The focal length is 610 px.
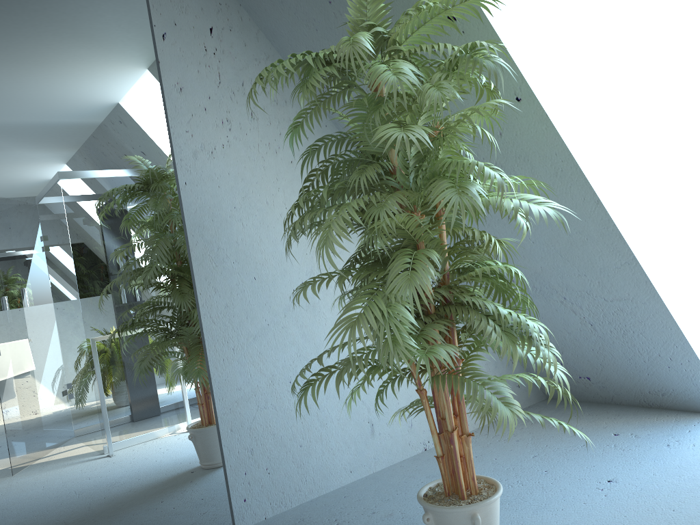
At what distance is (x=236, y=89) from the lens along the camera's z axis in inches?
113

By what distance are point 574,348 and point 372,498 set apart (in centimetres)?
146

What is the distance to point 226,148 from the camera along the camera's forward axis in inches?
111

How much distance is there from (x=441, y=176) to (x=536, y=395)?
8.25ft

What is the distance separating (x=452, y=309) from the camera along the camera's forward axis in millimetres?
1906

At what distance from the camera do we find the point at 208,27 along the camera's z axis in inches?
111

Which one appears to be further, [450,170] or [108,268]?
[108,268]

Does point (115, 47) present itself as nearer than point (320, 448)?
Yes

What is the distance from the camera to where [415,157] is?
1949mm

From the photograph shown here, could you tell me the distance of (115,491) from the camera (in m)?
2.39

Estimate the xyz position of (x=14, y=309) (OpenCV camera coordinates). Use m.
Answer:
(-1.25, 0.17, 2.25)

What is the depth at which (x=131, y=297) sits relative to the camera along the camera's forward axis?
2.50 meters

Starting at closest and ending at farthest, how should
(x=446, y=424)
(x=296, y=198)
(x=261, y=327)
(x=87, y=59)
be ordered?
1. (x=446, y=424)
2. (x=87, y=59)
3. (x=261, y=327)
4. (x=296, y=198)

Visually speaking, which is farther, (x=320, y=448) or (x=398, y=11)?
(x=320, y=448)

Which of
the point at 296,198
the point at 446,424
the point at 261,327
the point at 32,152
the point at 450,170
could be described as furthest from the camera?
the point at 296,198

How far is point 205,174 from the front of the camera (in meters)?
2.73

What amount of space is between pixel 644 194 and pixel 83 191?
2.44 metres

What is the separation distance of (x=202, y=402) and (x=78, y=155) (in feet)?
3.77

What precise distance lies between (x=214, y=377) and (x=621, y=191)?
1966 mm

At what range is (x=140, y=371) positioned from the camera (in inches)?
98.2

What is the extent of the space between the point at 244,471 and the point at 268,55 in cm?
198

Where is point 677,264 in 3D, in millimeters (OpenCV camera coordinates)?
(1561, 11, 2888)

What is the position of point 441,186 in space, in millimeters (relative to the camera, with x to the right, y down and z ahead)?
(250, -206, 1651)
